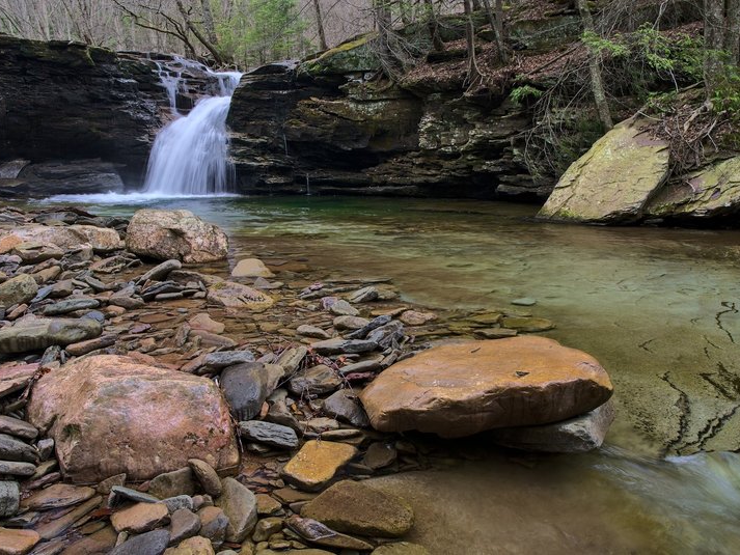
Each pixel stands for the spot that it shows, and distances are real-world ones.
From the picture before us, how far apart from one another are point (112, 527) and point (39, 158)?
20.8 m

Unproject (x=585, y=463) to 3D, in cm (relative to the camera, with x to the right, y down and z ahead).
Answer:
(105, 90, 237)

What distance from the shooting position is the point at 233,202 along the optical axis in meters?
15.5

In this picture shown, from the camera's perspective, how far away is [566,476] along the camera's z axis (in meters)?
2.28

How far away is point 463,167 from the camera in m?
14.6

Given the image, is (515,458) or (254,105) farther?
(254,105)

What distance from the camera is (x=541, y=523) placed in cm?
201

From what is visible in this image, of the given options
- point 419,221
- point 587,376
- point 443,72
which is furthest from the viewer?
point 443,72

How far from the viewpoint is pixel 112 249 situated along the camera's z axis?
22.4 feet

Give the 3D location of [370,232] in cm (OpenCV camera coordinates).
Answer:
(0, -85, 929)

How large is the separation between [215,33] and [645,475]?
94.0 ft

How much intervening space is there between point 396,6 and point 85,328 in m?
14.1

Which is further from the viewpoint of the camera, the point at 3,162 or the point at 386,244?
the point at 3,162

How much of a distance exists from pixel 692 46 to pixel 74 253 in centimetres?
1189

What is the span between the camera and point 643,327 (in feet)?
13.1

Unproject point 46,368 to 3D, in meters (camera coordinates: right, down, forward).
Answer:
(-1.88, 0.53, 2.81)

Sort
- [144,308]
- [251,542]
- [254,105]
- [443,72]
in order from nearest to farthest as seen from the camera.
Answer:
1. [251,542]
2. [144,308]
3. [443,72]
4. [254,105]

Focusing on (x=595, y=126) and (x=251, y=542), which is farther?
(x=595, y=126)

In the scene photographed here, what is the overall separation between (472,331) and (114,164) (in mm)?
19162

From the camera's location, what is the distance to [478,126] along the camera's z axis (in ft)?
44.8

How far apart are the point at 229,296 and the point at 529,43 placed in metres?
12.6

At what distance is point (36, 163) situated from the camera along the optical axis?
1825 cm

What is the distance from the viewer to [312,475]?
2240mm
